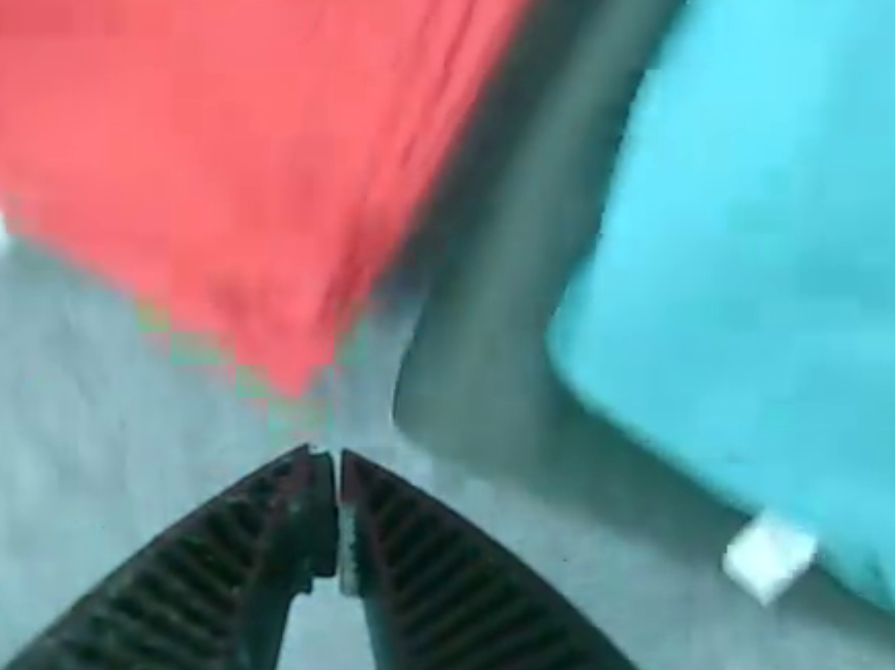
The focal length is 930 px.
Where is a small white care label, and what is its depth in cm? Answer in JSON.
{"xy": [771, 554], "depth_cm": 22.1}
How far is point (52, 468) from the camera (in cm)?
23.2
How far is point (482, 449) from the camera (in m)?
0.21
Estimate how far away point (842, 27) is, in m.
0.18
